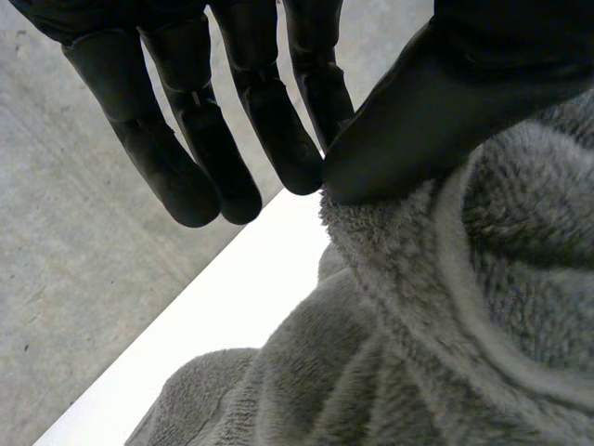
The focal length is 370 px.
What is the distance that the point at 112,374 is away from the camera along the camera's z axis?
50.2 cm

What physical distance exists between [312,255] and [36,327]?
40.0 centimetres

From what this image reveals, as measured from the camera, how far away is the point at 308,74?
0.485 feet

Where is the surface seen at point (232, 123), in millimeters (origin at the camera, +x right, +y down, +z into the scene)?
(-121, -191, 674)

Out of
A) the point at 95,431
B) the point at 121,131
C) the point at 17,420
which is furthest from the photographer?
the point at 17,420

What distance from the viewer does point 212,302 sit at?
479mm

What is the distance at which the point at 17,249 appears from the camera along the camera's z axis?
0.487m

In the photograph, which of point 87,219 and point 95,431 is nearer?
point 95,431

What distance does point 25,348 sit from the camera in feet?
1.595

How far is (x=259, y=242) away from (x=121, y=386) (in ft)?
0.846

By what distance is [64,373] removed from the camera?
1.668 feet

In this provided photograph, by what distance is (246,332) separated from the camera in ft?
1.171

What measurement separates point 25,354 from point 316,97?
55.3 centimetres

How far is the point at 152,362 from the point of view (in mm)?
444

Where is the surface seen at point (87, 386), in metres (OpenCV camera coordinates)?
(-0.304, 0.233, 0.522)

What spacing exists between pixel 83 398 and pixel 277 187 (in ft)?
1.515

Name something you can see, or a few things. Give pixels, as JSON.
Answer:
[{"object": "towel", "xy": [417, 325]}]

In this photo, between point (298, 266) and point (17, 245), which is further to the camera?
point (17, 245)
